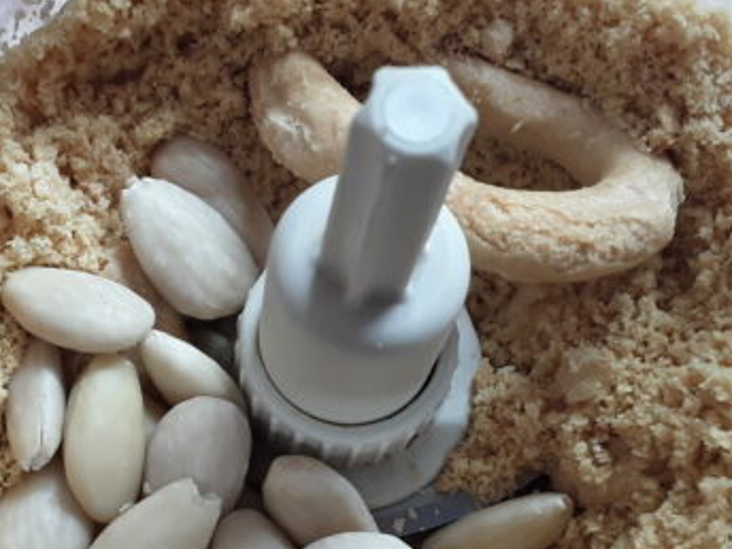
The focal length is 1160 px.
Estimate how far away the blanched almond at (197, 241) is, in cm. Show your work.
Endpoints: (128, 183), (239, 311)
Real size ≈ 2.4 cm
Apparent size = sqrt((239 - 128)^2 + (311 - 183)^2) = 169 px
Depth = focal length * real size / apparent size = 1160 * 2.4 / 169 = 16.5 cm
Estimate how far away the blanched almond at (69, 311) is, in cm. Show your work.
Endpoints: (1, 293), (153, 327)
Real size ≈ 2.1 cm
Apparent size = sqrt((153 - 1)^2 + (327 - 293)^2) = 156 px
Depth = focal length * real size / apparent size = 1160 * 2.1 / 156 = 15.6 cm
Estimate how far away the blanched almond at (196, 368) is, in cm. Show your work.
Endpoints: (159, 330), (238, 405)
Real size ≈ 1.5 cm
Apparent size = sqrt((238 - 159)^2 + (405 - 330)^2) = 109 px
Depth = focal length * real size / apparent size = 1160 * 1.5 / 109 = 16.0 cm
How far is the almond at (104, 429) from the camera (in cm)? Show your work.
Endpoints: (111, 356), (99, 524)
Real size ≈ 2.3 cm
Apparent size = sqrt((111 - 99)^2 + (524 - 356)^2) = 168 px
Depth = focal length * real size / apparent size = 1160 * 2.3 / 168 = 15.9 cm
